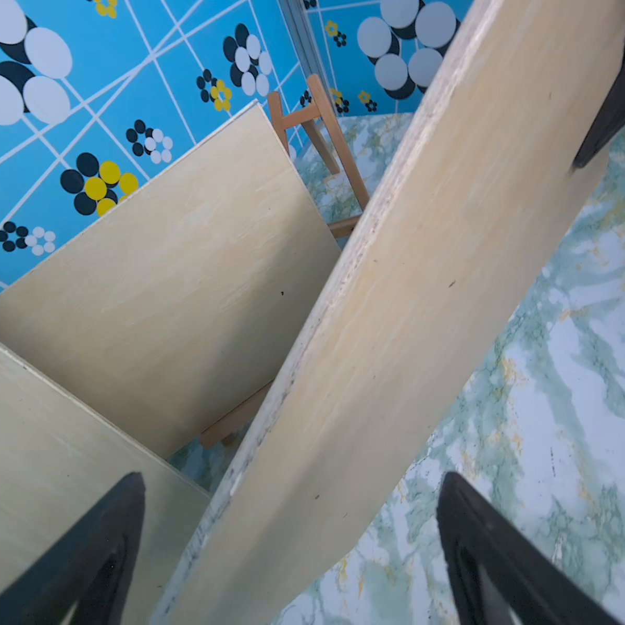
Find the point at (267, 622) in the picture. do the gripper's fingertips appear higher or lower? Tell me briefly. The gripper's fingertips are higher in the picture.
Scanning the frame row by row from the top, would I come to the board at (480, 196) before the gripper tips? Yes.
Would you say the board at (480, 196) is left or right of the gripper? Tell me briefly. Right!
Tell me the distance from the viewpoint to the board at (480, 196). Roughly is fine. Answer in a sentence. The camera is 16cm from the board at (480, 196).
